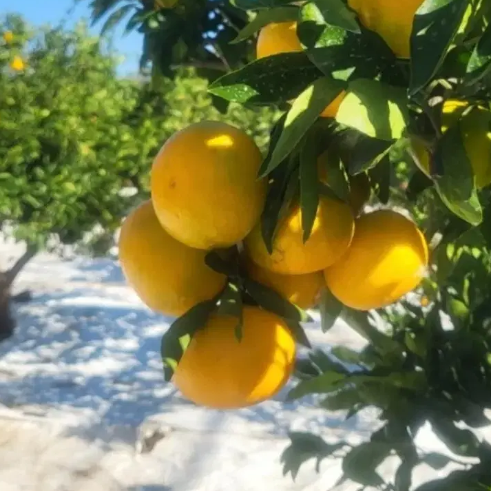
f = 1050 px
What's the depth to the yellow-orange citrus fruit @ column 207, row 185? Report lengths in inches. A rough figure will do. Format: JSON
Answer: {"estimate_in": 28}
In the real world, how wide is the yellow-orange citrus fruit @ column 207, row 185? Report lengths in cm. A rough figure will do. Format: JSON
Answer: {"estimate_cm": 8}
